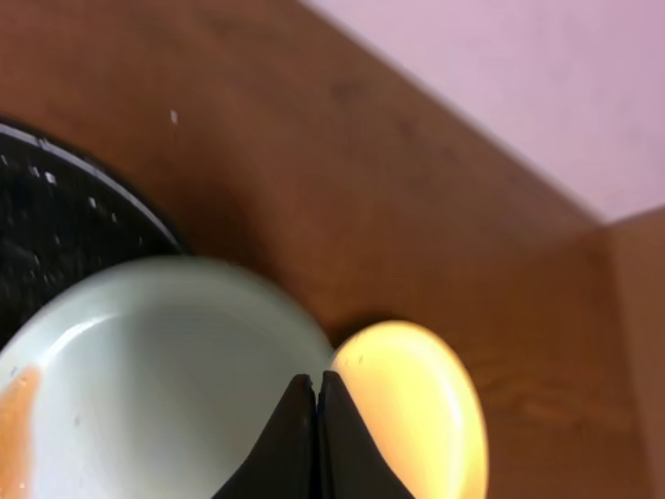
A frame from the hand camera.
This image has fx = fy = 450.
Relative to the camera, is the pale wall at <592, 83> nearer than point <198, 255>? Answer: No
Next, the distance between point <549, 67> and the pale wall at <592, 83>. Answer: 59 mm
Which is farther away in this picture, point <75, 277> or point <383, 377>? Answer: Point <383, 377>
